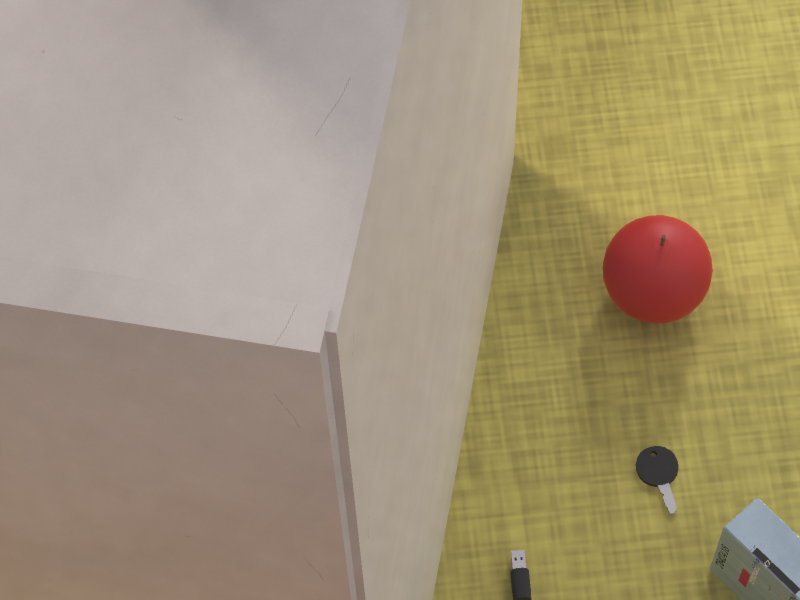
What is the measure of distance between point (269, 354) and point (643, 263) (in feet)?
2.191

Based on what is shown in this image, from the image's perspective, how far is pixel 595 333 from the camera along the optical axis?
1274mm

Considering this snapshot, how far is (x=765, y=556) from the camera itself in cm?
112.7

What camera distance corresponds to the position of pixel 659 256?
122.7cm

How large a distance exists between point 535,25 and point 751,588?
1.436 ft

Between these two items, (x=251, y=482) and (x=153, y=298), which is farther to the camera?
(x=251, y=482)

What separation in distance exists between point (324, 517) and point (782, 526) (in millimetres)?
503

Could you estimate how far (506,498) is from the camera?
48.12 inches

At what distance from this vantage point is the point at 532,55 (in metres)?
1.375

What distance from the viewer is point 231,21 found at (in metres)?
0.638

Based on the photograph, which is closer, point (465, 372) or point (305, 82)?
point (305, 82)

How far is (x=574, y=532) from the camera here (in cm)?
121.1

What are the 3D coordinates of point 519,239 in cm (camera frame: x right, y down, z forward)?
(7.8, -4.0, 130.7)

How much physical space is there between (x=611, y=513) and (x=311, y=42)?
64.0cm

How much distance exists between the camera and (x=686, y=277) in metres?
1.228

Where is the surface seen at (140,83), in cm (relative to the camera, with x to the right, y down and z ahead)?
(-8.2, -6.8, 62.7)

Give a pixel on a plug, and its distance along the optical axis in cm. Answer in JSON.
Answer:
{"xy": [520, 576], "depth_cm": 118.7}

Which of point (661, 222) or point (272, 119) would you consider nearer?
point (272, 119)
